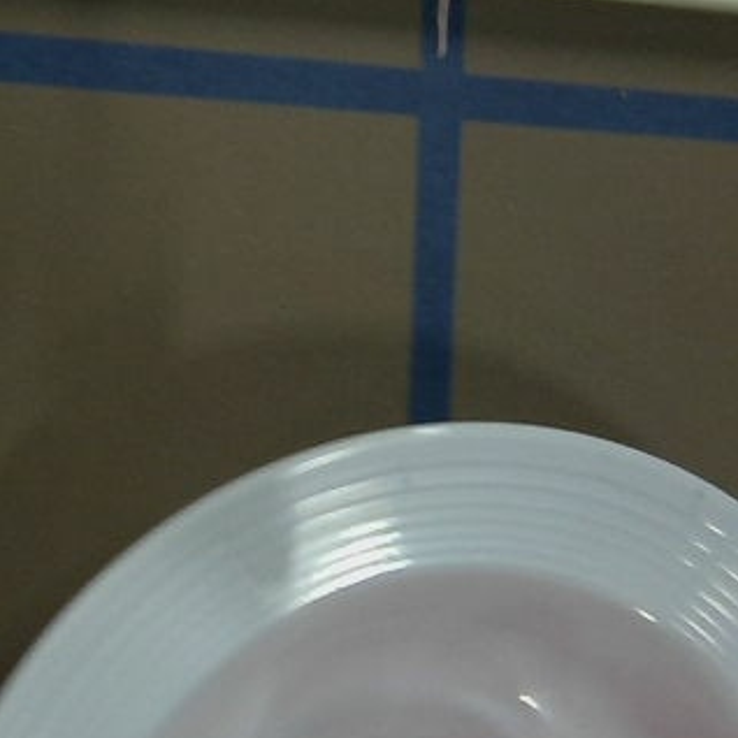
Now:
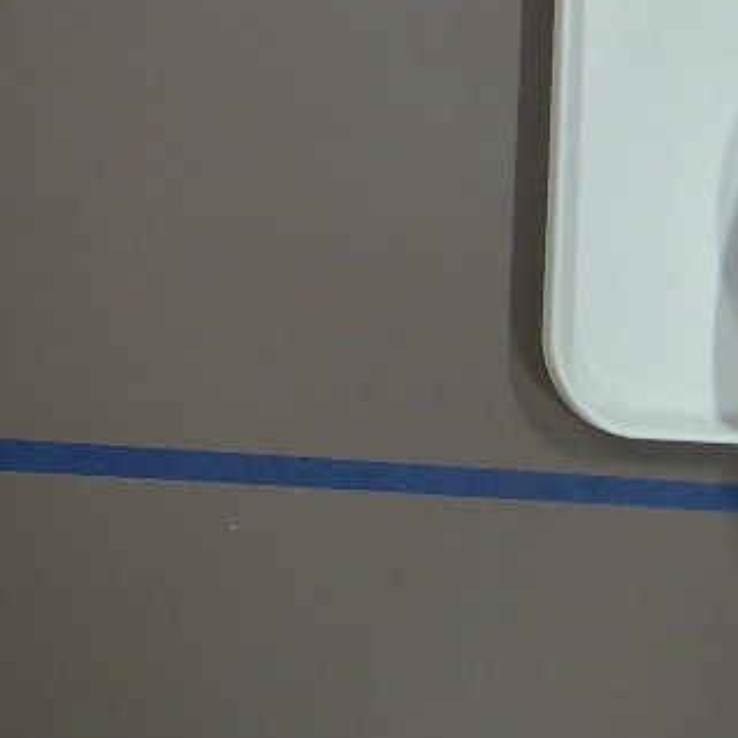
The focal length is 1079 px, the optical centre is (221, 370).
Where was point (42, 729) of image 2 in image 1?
out of view
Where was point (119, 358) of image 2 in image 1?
out of view
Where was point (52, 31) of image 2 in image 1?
out of view
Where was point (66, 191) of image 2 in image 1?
out of view
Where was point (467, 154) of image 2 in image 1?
out of view
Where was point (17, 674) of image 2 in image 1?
out of view
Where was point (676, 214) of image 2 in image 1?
out of view
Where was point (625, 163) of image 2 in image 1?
out of view
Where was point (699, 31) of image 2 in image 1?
out of view
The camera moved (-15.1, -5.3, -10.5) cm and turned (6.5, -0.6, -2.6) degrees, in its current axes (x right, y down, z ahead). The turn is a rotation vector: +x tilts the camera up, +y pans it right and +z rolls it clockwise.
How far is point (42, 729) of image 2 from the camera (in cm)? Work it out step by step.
Same point in image 1: out of view, so can't triangulate
Depth by eye ~ 33.4 cm
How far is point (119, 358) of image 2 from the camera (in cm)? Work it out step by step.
Same point in image 1: out of view, so can't triangulate
Depth by eye ~ 34.6 cm
